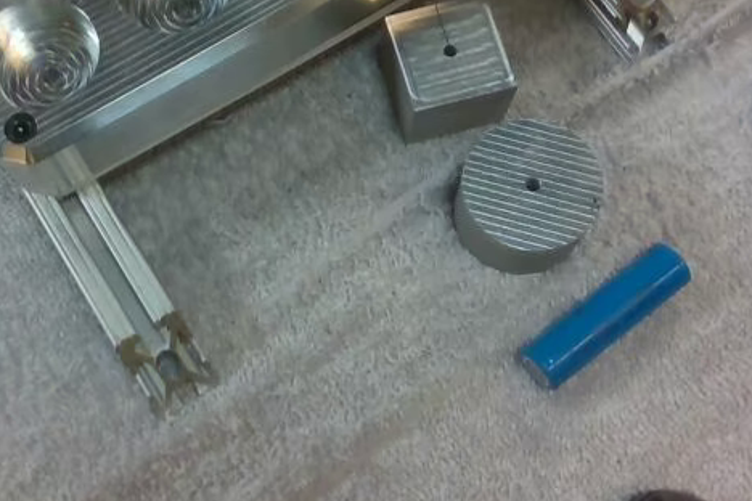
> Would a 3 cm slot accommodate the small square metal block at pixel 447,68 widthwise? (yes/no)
no
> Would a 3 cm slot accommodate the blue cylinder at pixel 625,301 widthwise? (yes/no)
yes
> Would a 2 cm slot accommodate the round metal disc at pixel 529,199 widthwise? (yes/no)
no
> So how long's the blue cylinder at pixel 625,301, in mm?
67 mm
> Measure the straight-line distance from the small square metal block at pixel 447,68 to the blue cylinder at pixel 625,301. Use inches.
4.1 in
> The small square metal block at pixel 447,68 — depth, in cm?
35.5 cm
